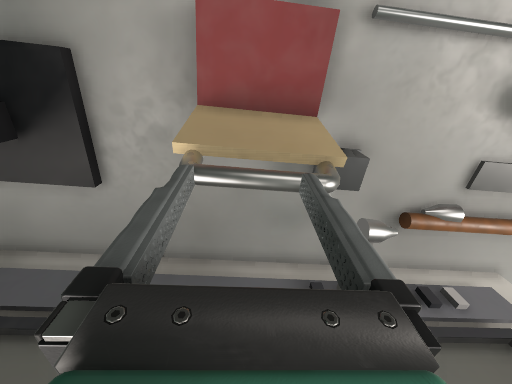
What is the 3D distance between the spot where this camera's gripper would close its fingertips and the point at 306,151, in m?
0.093

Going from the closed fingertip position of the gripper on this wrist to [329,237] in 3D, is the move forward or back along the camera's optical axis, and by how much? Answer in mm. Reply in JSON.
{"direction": "back", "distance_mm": 56}

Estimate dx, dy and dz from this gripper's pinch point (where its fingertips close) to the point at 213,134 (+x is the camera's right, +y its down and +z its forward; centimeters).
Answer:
(-4.1, -5.4, 7.3)

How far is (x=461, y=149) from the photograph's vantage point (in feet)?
1.385

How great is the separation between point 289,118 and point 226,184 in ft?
0.554

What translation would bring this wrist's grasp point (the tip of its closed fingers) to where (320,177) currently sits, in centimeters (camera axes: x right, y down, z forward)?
(6.6, -0.4, 3.7)

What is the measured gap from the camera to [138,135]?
1.268ft

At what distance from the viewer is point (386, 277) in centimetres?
8.2

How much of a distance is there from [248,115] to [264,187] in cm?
14.7

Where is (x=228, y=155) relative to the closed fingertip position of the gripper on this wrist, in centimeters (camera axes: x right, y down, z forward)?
(-2.3, -2.8, 5.8)

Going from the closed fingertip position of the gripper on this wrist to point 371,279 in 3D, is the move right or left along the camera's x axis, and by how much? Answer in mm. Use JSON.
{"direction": "right", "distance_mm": 48}

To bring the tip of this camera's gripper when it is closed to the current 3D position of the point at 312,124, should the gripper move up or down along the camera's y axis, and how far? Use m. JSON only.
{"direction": "up", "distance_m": 0.084}

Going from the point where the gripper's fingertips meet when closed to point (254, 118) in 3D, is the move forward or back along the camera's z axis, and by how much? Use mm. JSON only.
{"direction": "forward", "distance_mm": 130}

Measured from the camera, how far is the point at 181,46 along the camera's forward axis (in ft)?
1.082

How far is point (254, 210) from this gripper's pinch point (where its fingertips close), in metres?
0.302

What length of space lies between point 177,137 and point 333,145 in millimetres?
172

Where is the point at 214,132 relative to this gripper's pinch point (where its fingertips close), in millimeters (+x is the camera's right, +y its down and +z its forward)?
(-41, -57, 78)

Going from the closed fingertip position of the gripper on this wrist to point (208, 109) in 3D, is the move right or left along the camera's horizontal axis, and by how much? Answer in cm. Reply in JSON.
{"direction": "left", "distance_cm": 6.1}

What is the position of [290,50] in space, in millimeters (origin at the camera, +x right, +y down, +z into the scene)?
(46, -190, 294)

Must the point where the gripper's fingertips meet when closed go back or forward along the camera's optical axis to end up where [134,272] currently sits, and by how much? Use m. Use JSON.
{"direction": "back", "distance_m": 0.092}
